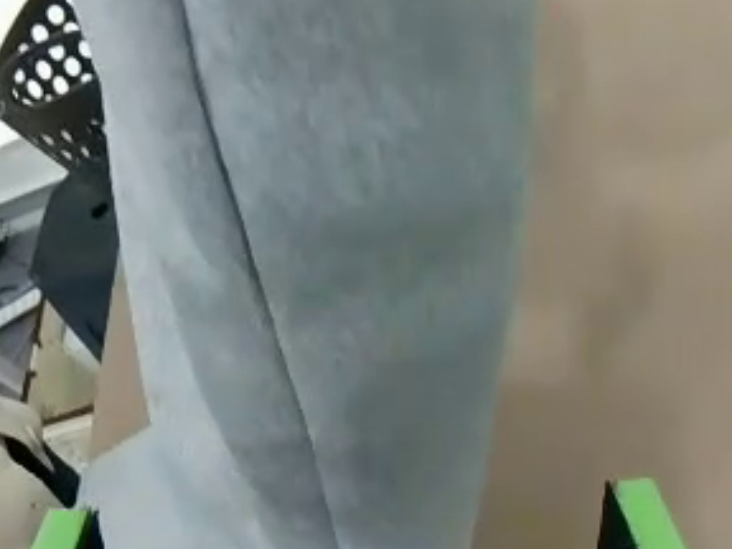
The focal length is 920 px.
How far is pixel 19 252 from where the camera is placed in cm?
239.5

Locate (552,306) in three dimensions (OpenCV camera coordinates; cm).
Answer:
(11.3, 2.0, 54.6)

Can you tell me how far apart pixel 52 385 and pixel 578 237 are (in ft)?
5.143

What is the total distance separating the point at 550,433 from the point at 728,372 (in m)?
0.104

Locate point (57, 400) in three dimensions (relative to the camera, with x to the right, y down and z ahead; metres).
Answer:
(-0.645, 0.272, 1.852)

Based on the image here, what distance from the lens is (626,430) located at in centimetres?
48.1

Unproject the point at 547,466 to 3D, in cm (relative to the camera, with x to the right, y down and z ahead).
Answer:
(10.0, 10.5, 49.0)

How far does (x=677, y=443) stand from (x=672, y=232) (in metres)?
0.136

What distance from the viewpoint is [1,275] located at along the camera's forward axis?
7.796 feet

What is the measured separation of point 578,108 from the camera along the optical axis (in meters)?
0.626

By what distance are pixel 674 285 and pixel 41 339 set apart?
171.8 cm

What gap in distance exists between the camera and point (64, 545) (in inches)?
4.94

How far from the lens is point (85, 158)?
1.983ft

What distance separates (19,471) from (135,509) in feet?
0.426

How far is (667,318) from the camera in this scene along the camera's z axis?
507mm

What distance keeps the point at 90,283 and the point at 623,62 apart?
935mm

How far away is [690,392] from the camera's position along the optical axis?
0.476 meters

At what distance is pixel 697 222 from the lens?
0.534m
